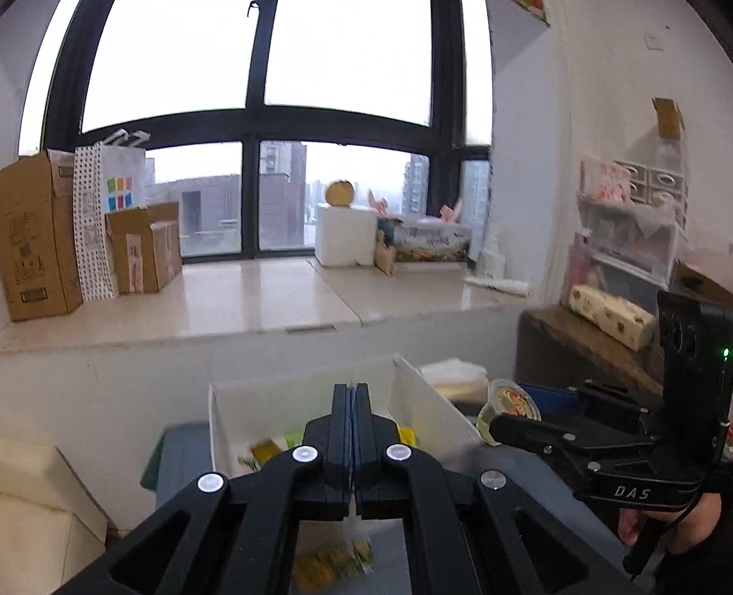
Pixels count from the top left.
Input: What's the as-the-crow-flies distance from the spot at (x=444, y=83) to the spot at (x=400, y=172), in cm? Number only.
Output: 44.4
Input: What's the as-the-crow-flies distance from the spot at (x=242, y=239) to the spot at (x=129, y=401), in cm? Number only.
Output: 66.4
Input: What's the as-the-crow-flies distance from the spot at (x=482, y=390) to the spot at (x=277, y=199), in cm? Number only.
Output: 86.3
Input: Along the viewing direction, how far away is the spot at (x=400, y=172), in cm? Number only.
Output: 111.1
